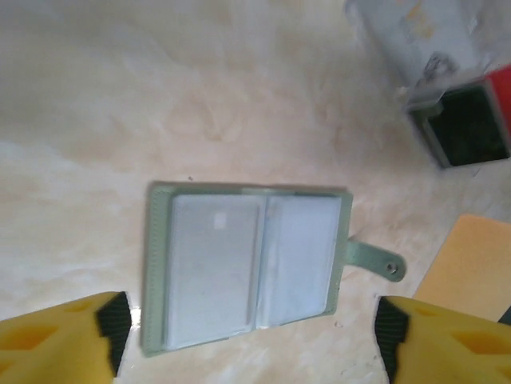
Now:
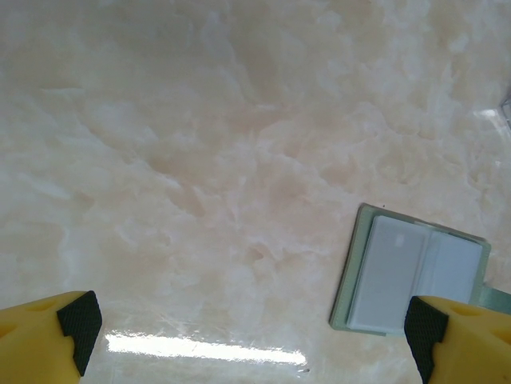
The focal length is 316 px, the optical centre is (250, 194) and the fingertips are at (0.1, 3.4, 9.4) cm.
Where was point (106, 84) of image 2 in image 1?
out of view
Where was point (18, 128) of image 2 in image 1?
out of view
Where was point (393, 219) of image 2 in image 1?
[203, 196]
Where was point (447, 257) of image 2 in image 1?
[296, 223]
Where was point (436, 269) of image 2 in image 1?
[282, 241]
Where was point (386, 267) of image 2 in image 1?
[206, 260]
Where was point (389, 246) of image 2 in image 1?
[205, 231]
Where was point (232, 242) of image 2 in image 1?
out of view
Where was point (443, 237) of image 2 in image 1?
[285, 201]
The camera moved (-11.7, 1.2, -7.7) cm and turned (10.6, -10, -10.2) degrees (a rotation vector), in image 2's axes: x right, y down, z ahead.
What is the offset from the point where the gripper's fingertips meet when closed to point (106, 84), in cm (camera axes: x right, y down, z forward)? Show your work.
Match in image 1: out of view, so can't triangulate
Depth by eye ≈ 19.3 cm
Right of the camera = (x - centre x) * depth / focal length = (106 - 250) * 19.3 / 316 = -8.8 cm
Down from the camera = (y - centre y) * depth / focal length = (84 - 194) * 19.3 / 316 = -6.7 cm
Offset = (right, down, depth) - fingertips = (-8.8, -6.7, 19.3) - (0.1, 3.4, 9.4) = (-8.9, -10.1, 9.9) cm
Is that point where the fingertips would close? no
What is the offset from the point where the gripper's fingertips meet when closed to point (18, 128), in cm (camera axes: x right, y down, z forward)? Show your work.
Match in image 1: out of view, so can't triangulate
Depth by eye ≈ 18.0 cm
Right of the camera ≈ -13.4 cm
Down from the camera ≈ -3.8 cm
Offset = (right, down, depth) - fingertips = (-13.4, -3.8, 18.0) - (0.1, 3.4, 9.4) = (-13.5, -7.2, 8.6) cm
Is that point where the fingertips would close? no
